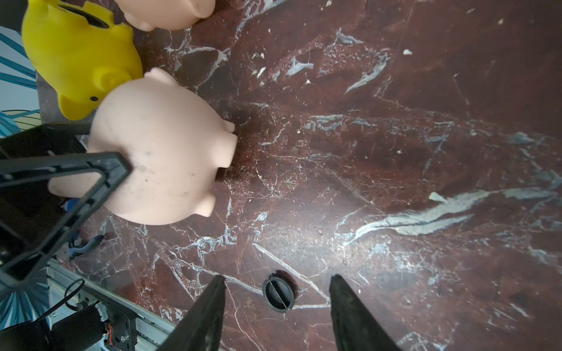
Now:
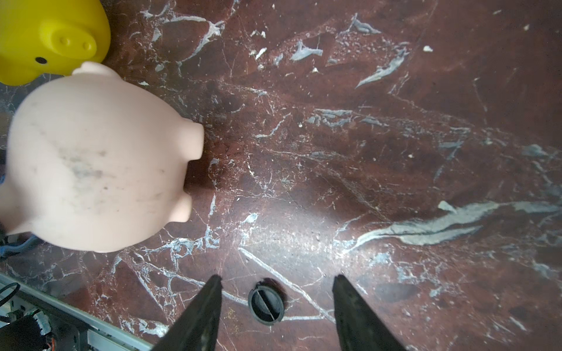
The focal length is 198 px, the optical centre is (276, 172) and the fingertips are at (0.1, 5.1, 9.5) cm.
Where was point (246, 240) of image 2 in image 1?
[259, 236]
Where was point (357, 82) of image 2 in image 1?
[345, 89]
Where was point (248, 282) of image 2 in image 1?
[263, 274]
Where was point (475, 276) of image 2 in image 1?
[471, 264]
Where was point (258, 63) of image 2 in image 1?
[259, 80]
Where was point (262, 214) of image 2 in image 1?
[271, 213]
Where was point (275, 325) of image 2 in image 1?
[288, 313]
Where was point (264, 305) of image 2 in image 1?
[277, 294]
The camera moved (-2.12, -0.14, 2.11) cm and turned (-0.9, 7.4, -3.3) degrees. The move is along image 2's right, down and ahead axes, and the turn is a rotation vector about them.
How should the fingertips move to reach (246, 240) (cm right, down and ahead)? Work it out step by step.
Same point in image 1: (259, 236)
Lens distortion: small
With the camera's turn undone = (259, 236) rotated by (0.9, -7.4, 3.3) degrees = (229, 232)
Disparity in x = 229 − 246 = -17 px
Pixels from centre = 229 − 276 = -47 px
Depth = (focal length × move right − pixels from centre × move ahead) ÷ disparity = (198 × (-2.12) − (-47) × 2.11) ÷ (-17) = (-419.76 − (-99.17)) ÷ (-17) = -320.59 ÷ (-17) = 18.9 cm
Right of the camera ≈ -2.8 cm
Down from the camera ≈ 6.0 cm
Offset = (right, down, depth) − fingertips = (-2.8, 6.0, 18.9) − (0.1, 5.1, 9.5) = (-2.9, 0.9, 9.4) cm
Between the fingers? no
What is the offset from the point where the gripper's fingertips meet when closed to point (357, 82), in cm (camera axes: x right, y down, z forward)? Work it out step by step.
Same point in image 1: (345, 89)
Lens distortion: small
With the camera's turn undone = (345, 89) rotated by (0.9, -7.4, 3.3) degrees = (322, 92)
Disparity in x = 322 − 357 = -35 px
Pixels from centre = 322 − 276 = 46 px
Depth = (focal length × move right − pixels from centre × move ahead) ÷ disparity = (198 × (-2.12) − 46 × 2.11) ÷ (-35) = (-419.76 − 97.06) ÷ (-35) = -516.82 ÷ (-35) = 14.8 cm
Right of the camera ≈ 6.1 cm
Down from the camera ≈ -6.3 cm
Offset = (right, down, depth) − fingertips = (6.1, -6.3, 14.8) − (0.1, 5.1, 9.5) = (6.0, -11.4, 5.3) cm
Between the fingers? no
